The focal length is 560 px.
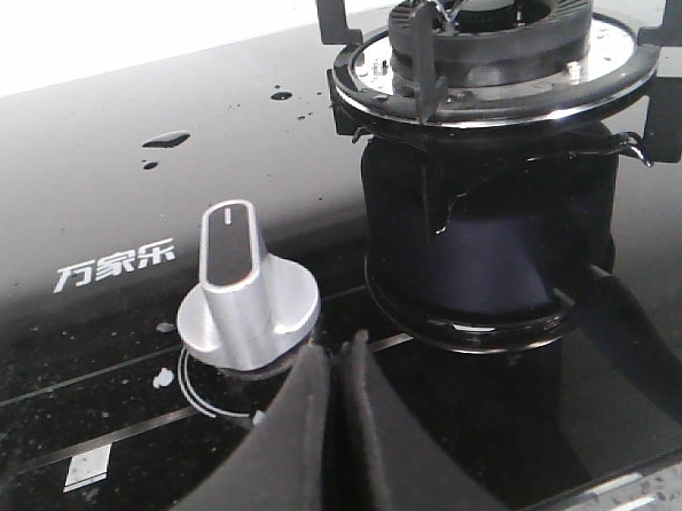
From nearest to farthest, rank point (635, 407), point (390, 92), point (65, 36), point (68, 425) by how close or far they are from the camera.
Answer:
point (635, 407), point (68, 425), point (390, 92), point (65, 36)

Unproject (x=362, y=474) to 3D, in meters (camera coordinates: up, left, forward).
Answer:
(-0.027, -0.003, 0.073)

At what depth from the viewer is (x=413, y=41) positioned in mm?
244

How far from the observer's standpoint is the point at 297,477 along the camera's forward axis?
70 mm

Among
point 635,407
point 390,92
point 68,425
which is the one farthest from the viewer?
point 390,92

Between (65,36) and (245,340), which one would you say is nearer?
(245,340)

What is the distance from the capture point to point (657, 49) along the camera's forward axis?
0.288 meters

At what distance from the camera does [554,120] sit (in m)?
0.259

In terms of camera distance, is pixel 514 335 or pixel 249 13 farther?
pixel 249 13

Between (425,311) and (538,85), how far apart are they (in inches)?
6.36

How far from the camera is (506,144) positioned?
25.4cm

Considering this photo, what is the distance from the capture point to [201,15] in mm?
537

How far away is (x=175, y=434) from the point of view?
0.515 feet

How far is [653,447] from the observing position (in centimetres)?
13.5

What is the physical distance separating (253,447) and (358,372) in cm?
2.7

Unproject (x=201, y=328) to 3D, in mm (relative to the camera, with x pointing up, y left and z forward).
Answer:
(-20, 39, 159)

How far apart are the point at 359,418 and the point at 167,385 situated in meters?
0.104

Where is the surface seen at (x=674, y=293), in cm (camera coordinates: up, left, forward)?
(-1.1, -9.9, 17.1)

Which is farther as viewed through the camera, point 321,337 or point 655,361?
point 321,337

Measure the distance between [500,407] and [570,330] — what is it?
3.5 centimetres

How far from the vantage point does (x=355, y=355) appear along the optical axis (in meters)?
0.106

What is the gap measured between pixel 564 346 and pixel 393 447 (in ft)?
0.330

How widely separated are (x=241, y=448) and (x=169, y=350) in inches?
4.56
